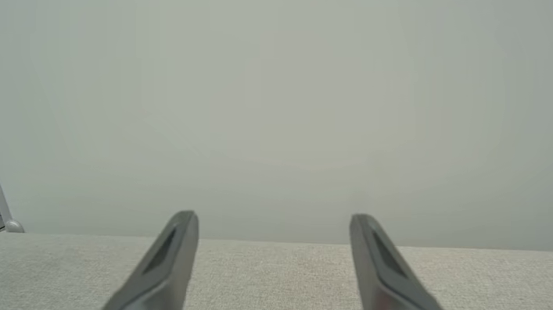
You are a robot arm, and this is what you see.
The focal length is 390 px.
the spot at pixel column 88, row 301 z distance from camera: 350 mm
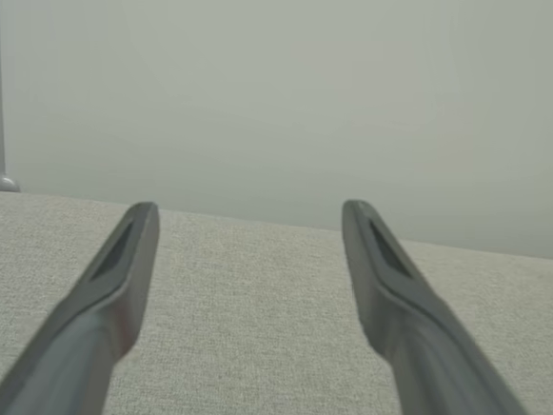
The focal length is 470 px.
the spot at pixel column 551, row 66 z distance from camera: 656 mm
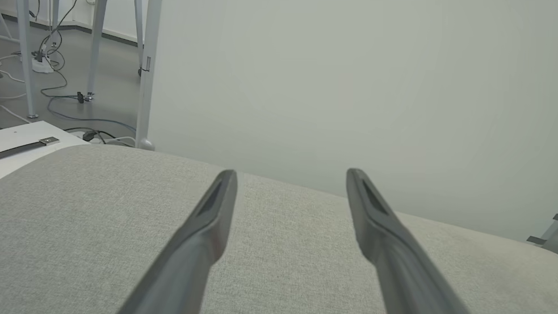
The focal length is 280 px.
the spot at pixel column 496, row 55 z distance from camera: 590 mm
